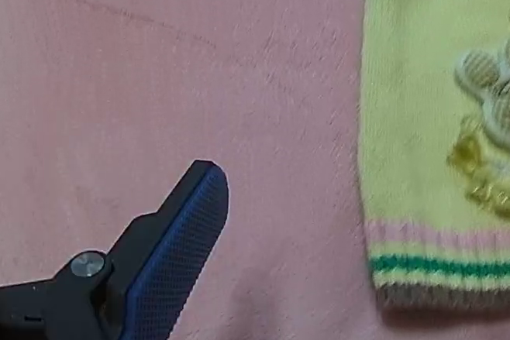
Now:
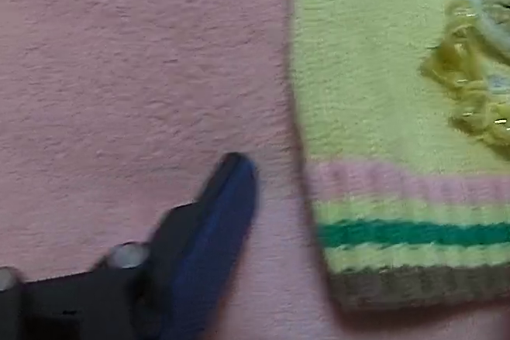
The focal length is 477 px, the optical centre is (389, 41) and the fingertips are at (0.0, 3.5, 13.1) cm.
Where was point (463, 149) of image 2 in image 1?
[472, 214]
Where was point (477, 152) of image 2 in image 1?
[482, 215]
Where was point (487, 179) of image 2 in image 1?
[488, 233]
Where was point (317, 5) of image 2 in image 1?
[373, 123]
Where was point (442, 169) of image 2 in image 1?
[455, 227]
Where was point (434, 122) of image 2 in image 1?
[453, 196]
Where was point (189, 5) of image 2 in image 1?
[290, 125]
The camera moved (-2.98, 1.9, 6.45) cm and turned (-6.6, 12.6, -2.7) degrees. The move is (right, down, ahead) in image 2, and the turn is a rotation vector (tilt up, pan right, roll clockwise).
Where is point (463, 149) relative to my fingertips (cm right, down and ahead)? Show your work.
Match in image 1: (472, 214)
Lens distortion: large, but it mostly cancels out here
With the camera's turn undone = (472, 214) rotated by (6.6, -12.6, 2.7) degrees = (359, 153)
Shift in x = 359 - 463 = -104 px
Pixels from centre = 359 - 389 = -30 px
Depth = (focal length · move right - pixels from centre · move ahead) / shift = (477 · (-2.98) - (-30) · 6.45) / (-104) = (-1421.46 - (-193.5)) / (-104) = -1227.96 / (-104) = 11.8 cm
Right of the camera = (x - centre x) · depth / focal length = (463 - 389) · 11.8 / 477 = 1.8 cm
Down from the camera = (y - centre y) · depth / focal length = (149 - 41) · 11.8 / 477 = 2.7 cm
From the fingertips = (right, down, depth) - fingertips = (1.8, 2.7, 11.8) - (0.0, 3.5, 13.1) = (1.8, -0.8, -1.3) cm
If I closed now, would that point be between the fingertips? maybe
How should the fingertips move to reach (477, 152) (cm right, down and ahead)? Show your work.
Match in image 1: (482, 215)
Lens distortion: large, but it mostly cancels out here
With the camera's turn undone = (482, 215) rotated by (6.6, -12.6, 2.7) degrees = (368, 154)
Shift in x = 368 - 477 = -109 px
Pixels from centre = 368 - 389 = -21 px
Depth = (focal length · move right - pixels from centre · move ahead) / shift = (477 · (-2.98) - (-21) · 6.45) / (-109) = (-1421.46 - (-135.45)) / (-109) = -1286.01 / (-109) = 11.8 cm
Right of the camera = (x - centre x) · depth / focal length = (477 - 389) · 11.8 / 477 = 2.2 cm
Down from the camera = (y - centre y) · depth / focal length = (152 - 41) · 11.8 / 477 = 2.7 cm
From the fingertips = (right, down, depth) - fingertips = (2.2, 2.7, 11.8) - (0.0, 3.5, 13.1) = (2.2, -0.8, -1.3) cm
If I closed now, would that point be between the fingertips? maybe
